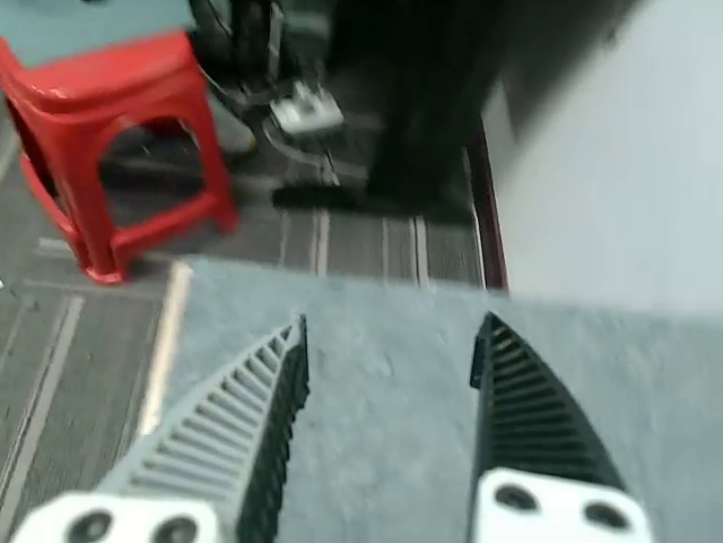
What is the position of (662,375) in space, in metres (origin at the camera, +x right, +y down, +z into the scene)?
(0.187, 0.066, 0.309)

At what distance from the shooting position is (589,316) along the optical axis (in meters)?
0.32

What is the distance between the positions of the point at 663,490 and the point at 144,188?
1.05 meters

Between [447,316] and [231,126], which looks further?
[231,126]

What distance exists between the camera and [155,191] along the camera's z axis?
3.586ft

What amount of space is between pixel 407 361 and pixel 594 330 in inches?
4.65

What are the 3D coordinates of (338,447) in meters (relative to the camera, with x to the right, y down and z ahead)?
(-0.007, 0.096, 0.271)

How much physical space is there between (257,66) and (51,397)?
0.83 m

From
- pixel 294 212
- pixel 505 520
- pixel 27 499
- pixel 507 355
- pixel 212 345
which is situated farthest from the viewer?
pixel 294 212

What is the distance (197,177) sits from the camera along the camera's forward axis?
3.689 ft

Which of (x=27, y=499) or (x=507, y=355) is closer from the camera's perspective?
(x=507, y=355)

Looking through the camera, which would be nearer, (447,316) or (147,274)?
(447,316)

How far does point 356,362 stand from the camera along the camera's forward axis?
0.957 ft

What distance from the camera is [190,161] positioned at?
1.14m

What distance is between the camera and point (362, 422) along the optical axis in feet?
0.92

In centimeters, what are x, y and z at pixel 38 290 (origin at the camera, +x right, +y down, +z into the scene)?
(-55.9, 4.4, 92.3)

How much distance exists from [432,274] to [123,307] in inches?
24.51

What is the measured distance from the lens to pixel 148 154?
44.18 inches

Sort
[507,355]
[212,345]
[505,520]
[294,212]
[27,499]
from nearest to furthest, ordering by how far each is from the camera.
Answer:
1. [505,520]
2. [507,355]
3. [212,345]
4. [27,499]
5. [294,212]

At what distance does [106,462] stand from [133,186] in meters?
0.55

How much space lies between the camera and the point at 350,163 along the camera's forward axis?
1.22 metres

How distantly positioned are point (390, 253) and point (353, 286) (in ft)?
2.68

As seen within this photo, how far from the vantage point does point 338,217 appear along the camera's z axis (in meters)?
1.13
